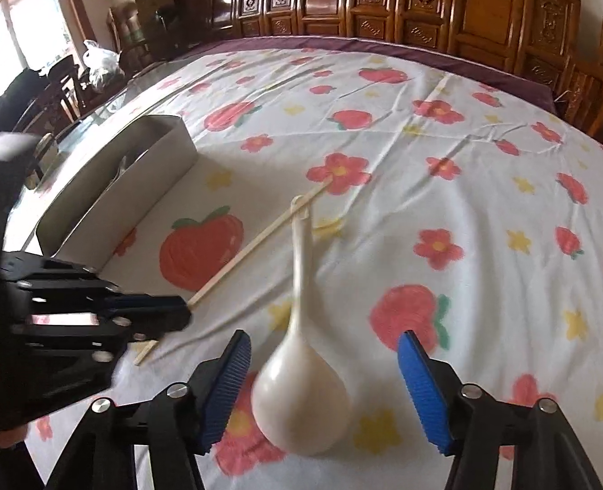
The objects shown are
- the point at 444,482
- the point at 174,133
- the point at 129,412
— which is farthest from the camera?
the point at 174,133

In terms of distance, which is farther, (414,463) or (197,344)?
(197,344)

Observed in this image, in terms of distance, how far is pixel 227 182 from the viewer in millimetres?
263

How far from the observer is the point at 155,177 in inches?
9.99

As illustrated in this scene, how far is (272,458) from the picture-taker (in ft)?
0.405

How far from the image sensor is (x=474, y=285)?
163 mm

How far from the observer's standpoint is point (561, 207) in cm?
18.8

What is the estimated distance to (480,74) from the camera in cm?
62.3

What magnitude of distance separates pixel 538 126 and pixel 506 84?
528 mm

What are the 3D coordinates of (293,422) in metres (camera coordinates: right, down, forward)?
(-0.005, 0.086, 0.116)

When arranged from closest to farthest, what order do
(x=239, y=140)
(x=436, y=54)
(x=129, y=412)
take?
(x=129, y=412) < (x=239, y=140) < (x=436, y=54)

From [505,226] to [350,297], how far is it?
0.145 m

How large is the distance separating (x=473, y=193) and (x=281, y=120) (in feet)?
0.757

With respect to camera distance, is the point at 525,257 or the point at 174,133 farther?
the point at 174,133

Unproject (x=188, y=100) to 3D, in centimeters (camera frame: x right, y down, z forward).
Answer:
(-20.8, -26.3, 43.2)

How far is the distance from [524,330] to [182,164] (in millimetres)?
345

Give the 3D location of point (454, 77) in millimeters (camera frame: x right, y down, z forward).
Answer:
(252, -295, 365)

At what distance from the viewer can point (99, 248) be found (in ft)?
0.724

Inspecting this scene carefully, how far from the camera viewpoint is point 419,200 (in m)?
0.213

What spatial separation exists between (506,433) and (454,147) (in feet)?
0.897

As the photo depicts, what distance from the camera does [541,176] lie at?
213mm

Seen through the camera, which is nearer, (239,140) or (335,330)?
(335,330)

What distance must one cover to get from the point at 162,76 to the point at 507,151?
33.53 inches
